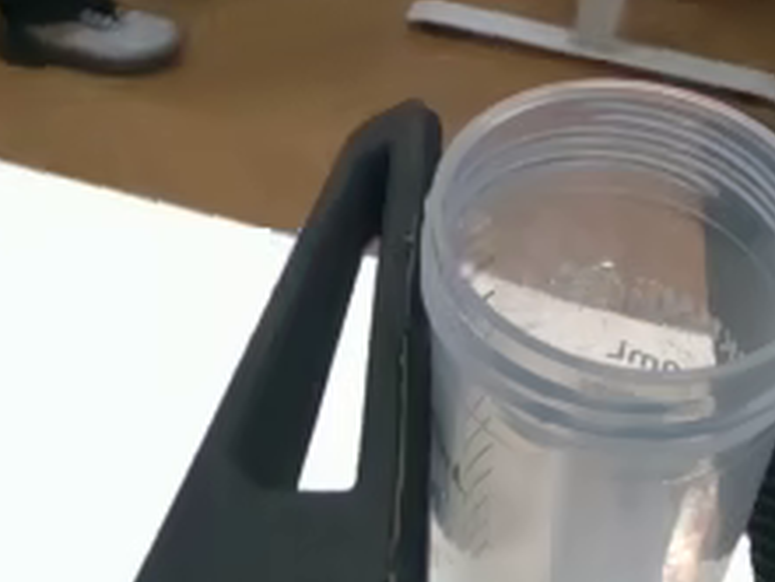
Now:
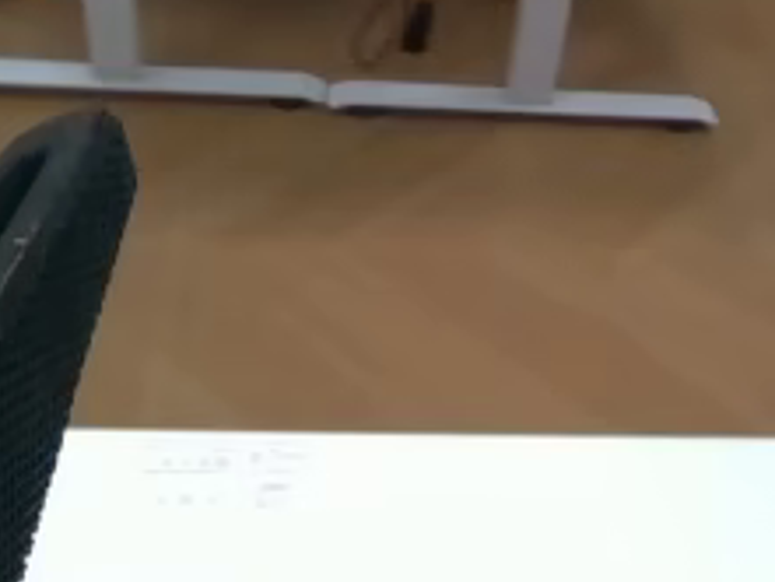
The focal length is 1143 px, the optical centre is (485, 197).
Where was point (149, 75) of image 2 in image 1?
[619, 49]
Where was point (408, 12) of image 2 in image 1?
out of view
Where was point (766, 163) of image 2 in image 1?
out of view
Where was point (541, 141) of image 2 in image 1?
out of view
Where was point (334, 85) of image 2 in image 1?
out of view
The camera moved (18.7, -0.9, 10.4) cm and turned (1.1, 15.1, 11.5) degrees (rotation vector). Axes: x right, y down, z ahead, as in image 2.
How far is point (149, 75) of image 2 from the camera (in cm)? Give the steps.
Match in image 1: (619, 49)
Lens distortion: small
With the camera's turn undone = (619, 49) rotated by (-1.1, -15.1, -11.5) degrees = (288, 77)
Parallax in x = 288 - 149 = 139 px
Pixels from centre = 288 - 485 = -197 px
Depth = (focal length * move right - pixels from centre * move ahead) / parallax = (1143 * 18.7 - (-197) * 10.4) / 139 = (21374.1 - (-2048.8)) / 139 = 23422.9 / 139 = 168.5 cm
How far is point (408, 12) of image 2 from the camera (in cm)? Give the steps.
Match in image 1: out of view, so can't triangulate
Depth: about 193.5 cm
